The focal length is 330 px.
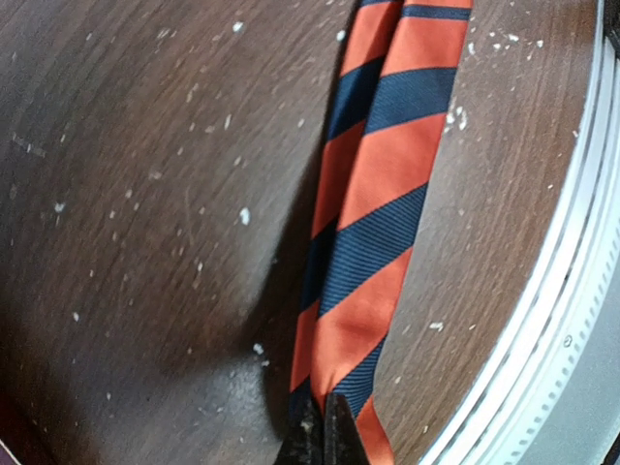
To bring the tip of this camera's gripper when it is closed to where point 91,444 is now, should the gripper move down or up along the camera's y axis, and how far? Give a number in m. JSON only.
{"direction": "down", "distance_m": 0.036}

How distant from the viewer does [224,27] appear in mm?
100

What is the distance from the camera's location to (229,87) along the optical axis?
0.342ft

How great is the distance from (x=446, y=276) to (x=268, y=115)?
10.5cm

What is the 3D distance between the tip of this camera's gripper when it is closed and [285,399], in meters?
0.038

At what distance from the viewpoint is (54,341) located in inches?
3.62

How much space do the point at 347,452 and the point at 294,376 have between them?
56 millimetres

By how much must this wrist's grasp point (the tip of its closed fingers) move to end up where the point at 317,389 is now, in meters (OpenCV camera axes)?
(-0.002, -0.002, 0.010)

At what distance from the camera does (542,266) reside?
17.3 centimetres

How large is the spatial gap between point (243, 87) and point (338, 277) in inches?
2.97

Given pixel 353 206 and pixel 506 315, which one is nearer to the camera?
pixel 353 206

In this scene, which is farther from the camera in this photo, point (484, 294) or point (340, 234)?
point (484, 294)

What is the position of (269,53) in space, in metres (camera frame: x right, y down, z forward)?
(-0.018, -0.070, 0.107)

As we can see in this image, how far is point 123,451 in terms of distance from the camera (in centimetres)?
10.4

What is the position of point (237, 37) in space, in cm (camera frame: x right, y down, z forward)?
(-3.0, -7.6, 10.2)

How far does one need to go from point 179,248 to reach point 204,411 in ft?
0.220

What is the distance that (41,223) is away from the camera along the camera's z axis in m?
0.087

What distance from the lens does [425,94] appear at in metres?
0.122

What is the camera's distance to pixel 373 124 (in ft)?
0.374

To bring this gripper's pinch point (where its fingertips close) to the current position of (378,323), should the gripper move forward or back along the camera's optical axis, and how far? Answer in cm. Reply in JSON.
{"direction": "forward", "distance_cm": 2.4}

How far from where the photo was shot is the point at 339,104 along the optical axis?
0.379 feet

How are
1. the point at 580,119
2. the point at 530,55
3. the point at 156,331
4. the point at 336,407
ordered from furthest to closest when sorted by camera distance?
the point at 580,119, the point at 530,55, the point at 156,331, the point at 336,407

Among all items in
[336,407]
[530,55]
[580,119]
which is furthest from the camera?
[580,119]

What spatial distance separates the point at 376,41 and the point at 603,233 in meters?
0.241

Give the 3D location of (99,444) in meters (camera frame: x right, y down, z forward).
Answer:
(-0.095, 0.088, 0.100)

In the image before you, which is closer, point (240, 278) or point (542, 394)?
point (240, 278)

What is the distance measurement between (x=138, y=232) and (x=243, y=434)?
0.307ft
